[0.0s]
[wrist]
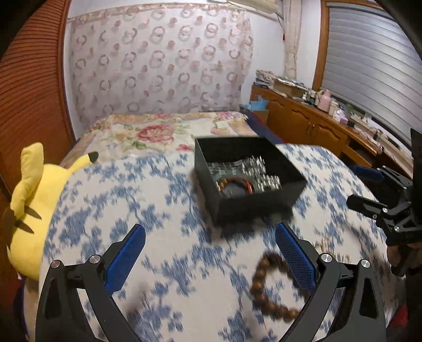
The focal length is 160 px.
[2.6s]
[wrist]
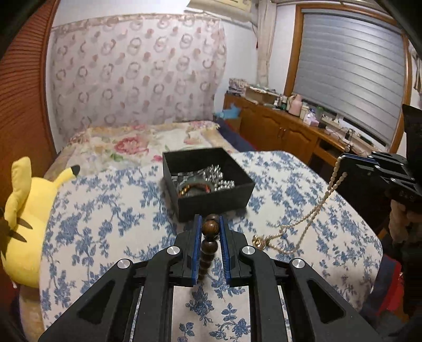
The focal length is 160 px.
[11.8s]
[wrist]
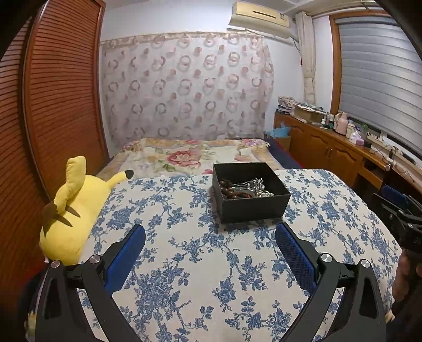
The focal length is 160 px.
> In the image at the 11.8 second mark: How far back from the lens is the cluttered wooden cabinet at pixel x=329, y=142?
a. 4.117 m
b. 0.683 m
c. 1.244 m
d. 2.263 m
c
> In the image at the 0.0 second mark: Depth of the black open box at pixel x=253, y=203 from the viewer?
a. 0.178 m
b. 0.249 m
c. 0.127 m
a
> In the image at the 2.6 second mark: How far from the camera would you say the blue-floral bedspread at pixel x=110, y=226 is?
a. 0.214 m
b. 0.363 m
a
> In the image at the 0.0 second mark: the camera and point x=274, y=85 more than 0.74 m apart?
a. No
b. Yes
b
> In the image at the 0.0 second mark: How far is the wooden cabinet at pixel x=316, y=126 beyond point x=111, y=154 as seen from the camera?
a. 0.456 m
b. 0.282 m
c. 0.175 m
a
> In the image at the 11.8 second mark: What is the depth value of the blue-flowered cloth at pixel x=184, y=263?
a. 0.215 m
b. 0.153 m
a
